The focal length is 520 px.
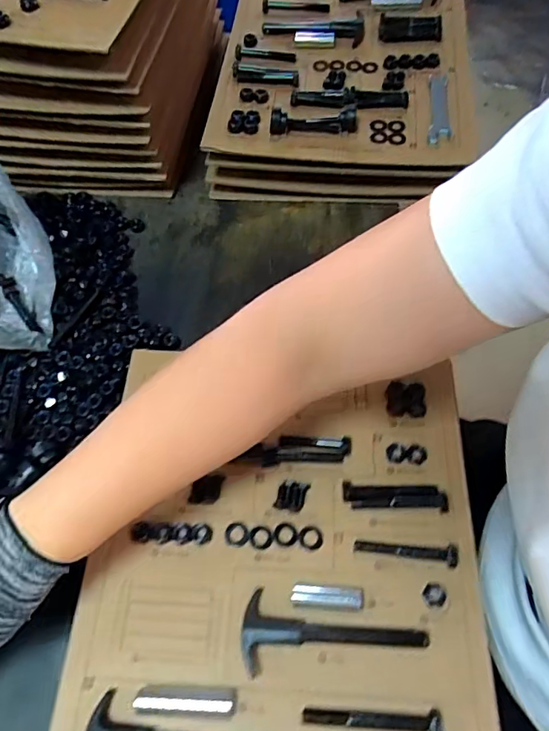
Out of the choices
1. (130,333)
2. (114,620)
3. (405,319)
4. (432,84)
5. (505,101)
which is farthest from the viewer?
(505,101)

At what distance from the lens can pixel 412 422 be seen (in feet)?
1.497

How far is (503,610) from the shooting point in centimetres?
43.3

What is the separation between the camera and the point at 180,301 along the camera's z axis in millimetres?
567

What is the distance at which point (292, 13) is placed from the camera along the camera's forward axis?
2.288ft

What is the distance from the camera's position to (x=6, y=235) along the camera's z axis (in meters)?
0.564

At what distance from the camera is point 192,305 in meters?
0.563

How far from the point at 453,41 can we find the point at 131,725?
0.785m

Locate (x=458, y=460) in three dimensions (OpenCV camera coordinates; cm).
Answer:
(15.3, 7.9, 43.3)

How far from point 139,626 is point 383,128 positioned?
560 mm

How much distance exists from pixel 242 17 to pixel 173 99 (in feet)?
0.515

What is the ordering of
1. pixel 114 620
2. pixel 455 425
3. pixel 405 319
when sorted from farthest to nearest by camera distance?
pixel 455 425 > pixel 114 620 > pixel 405 319

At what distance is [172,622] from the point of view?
15.48 inches

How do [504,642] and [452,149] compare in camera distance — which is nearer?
[504,642]

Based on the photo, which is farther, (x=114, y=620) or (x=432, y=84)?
(x=432, y=84)

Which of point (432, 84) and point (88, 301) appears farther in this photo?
point (432, 84)

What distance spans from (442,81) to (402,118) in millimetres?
85

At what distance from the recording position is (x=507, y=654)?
1.386ft

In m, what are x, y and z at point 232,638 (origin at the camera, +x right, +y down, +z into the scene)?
(-0.031, 0.202, 0.384)

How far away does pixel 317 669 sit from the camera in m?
0.370

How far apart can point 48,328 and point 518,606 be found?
19.76 inches

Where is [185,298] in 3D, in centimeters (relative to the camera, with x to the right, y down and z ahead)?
(-9.8, -7.4, 56.9)

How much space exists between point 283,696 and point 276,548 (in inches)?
3.93
